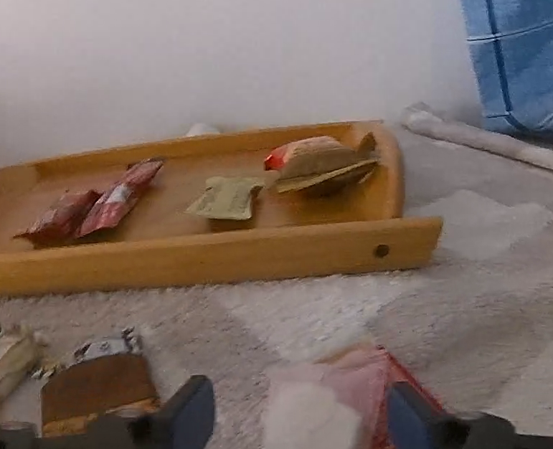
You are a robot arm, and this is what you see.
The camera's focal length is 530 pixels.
The estimated depth of the spot at (82, 95) from the camera is 692 mm.
The picture puts the spot at (176, 303) at a depth of 263 mm.
The distance between the camera and the spot at (90, 38) comes out to 661 mm.
The real-world distance between the spot at (506, 5) and the spot at (138, 202) is approximately 437 mm.
